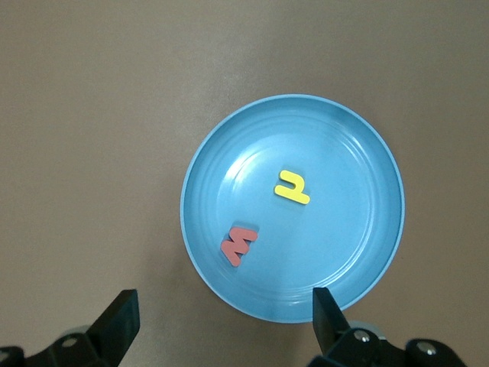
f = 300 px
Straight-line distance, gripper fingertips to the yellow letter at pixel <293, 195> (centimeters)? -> The fingertips are 12.7 cm from the yellow letter at pixel <293, 195>.
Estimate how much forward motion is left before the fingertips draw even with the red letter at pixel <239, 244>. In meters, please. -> Something like 0.101 m.
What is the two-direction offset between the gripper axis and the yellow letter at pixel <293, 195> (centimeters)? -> To center the yellow letter at pixel <293, 195> on the tool axis, the gripper moves 5.4 cm right and 3.8 cm up.
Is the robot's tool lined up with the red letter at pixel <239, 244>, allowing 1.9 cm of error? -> yes
